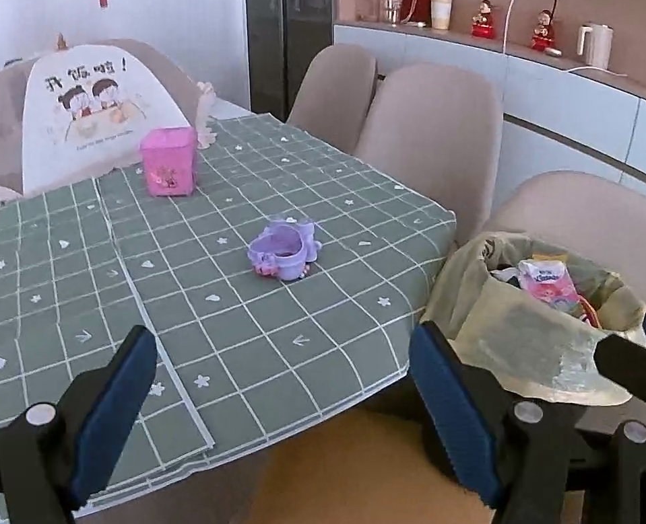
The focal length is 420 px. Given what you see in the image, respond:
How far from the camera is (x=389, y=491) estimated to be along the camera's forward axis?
452 millimetres

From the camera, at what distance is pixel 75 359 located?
33.3 centimetres

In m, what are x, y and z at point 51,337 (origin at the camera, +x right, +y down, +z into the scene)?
(-0.271, 0.083, 0.349)

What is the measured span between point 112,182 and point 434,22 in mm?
1368

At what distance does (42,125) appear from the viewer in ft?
1.934

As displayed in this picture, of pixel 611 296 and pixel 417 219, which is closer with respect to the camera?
pixel 611 296

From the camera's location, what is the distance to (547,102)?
957 mm

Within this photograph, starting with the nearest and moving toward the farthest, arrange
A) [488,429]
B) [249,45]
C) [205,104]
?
[488,429] → [205,104] → [249,45]

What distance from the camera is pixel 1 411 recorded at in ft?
0.879

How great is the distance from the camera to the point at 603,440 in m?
0.072

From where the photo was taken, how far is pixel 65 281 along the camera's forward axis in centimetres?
42.1

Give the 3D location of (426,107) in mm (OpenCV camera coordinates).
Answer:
(298, -426, 1077)

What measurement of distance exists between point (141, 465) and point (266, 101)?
7.402 ft

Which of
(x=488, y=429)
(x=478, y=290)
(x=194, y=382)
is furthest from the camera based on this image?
(x=478, y=290)

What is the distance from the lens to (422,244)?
1.674 feet

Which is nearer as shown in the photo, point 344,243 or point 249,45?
point 344,243

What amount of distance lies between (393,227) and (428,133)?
67.7 centimetres

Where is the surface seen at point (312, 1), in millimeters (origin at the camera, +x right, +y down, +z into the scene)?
(-21, -1167, 1591)

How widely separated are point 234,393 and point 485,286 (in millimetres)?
246

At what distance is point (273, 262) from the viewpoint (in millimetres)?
424

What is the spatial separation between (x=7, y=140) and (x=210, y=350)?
76.8 centimetres

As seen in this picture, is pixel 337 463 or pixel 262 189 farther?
pixel 262 189

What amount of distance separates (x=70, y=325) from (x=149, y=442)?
169 millimetres
